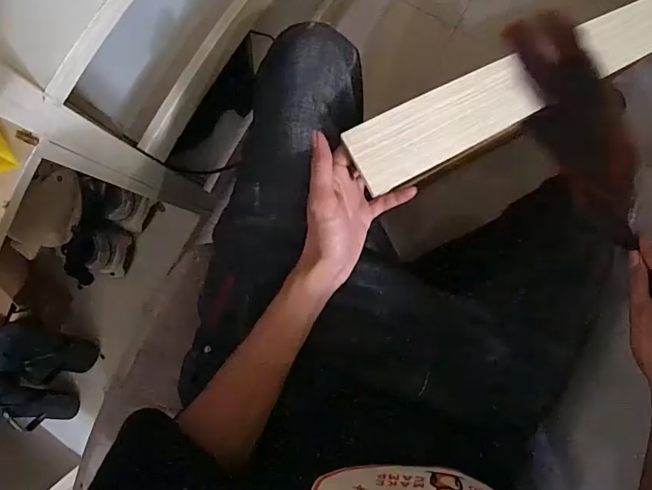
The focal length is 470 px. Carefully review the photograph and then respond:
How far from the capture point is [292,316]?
15.24 inches

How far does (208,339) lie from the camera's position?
450 mm

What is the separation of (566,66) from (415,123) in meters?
0.157

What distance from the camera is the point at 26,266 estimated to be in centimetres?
70.1

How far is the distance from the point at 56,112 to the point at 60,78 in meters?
0.031

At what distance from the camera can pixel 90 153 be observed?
39.6cm

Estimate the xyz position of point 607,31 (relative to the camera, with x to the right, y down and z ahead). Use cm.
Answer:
(29.6, -22.2, 40.0)

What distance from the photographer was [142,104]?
54.4 centimetres

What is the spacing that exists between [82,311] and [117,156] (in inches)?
18.33

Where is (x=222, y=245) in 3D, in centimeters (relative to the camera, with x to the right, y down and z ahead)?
(-10.0, 0.2, 45.3)

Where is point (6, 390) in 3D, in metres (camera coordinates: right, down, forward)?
(-0.580, 0.277, 0.682)

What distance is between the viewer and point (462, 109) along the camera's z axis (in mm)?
404

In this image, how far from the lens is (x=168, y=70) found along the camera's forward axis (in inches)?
21.59

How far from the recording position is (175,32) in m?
0.539

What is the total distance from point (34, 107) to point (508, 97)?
1.327 ft

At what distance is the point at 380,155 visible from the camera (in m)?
0.405
